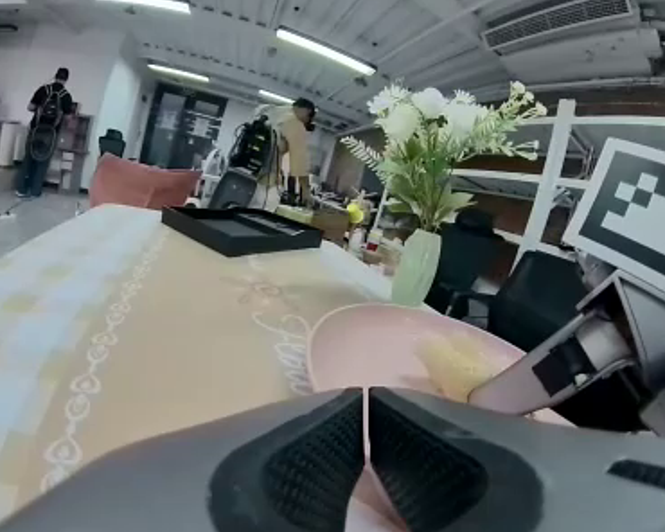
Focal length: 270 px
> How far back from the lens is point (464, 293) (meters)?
1.30 m
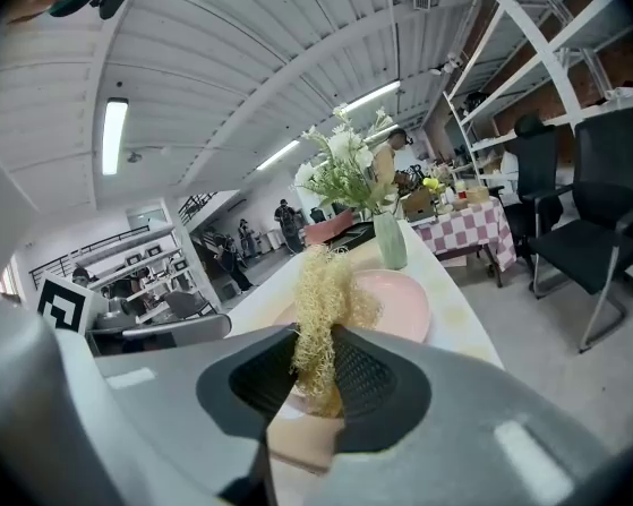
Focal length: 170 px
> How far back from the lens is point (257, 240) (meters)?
4.71 m
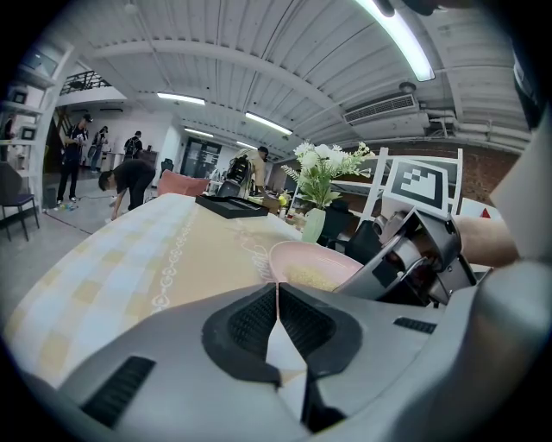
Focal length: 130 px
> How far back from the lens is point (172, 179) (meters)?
1.24 m
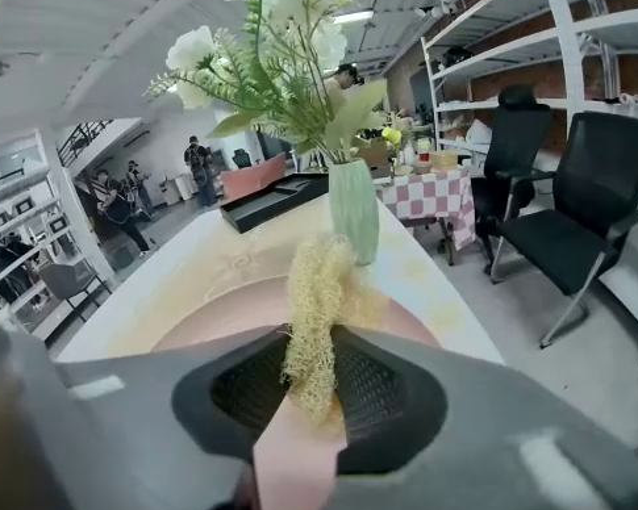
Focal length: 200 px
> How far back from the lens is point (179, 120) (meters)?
3.27 m
